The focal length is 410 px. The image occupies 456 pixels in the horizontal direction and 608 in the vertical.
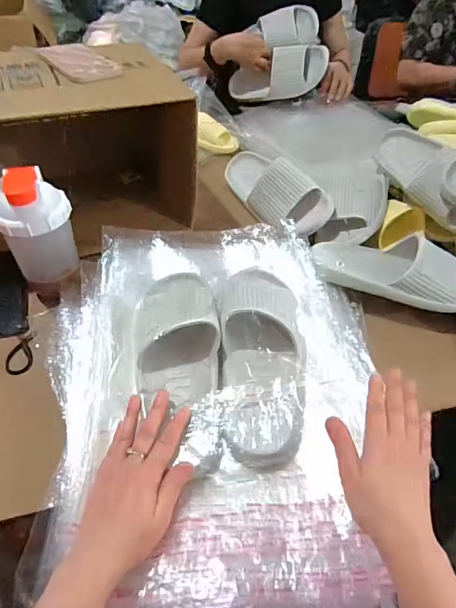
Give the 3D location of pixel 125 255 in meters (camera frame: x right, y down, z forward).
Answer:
(-0.151, -0.071, 0.602)

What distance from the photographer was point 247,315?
1.597 feet

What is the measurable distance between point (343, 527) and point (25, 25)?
2788 mm

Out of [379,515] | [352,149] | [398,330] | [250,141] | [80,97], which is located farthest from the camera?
[352,149]

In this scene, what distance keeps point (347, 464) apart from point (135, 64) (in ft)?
2.330

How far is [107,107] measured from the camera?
621 millimetres

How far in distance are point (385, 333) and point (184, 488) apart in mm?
475

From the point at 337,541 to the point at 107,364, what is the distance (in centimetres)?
31.7

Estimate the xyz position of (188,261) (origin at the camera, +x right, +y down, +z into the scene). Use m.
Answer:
(-0.060, -0.066, 0.626)

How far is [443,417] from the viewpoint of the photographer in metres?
0.704

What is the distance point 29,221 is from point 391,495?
0.515 metres

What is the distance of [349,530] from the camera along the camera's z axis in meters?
0.400

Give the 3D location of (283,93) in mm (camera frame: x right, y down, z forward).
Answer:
(158, -598, 1165)

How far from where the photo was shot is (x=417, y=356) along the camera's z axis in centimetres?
68.9

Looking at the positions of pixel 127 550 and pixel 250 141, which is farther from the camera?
pixel 250 141

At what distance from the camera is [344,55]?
1.371 m

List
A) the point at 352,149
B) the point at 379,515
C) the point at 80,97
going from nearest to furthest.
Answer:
the point at 379,515 → the point at 80,97 → the point at 352,149

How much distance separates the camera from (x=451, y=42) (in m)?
1.397

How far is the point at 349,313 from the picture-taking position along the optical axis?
60.3cm

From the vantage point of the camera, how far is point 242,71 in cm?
119.4

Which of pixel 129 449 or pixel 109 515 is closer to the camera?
pixel 109 515

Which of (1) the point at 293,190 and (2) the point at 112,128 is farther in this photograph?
(1) the point at 293,190

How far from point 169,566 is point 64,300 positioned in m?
0.373
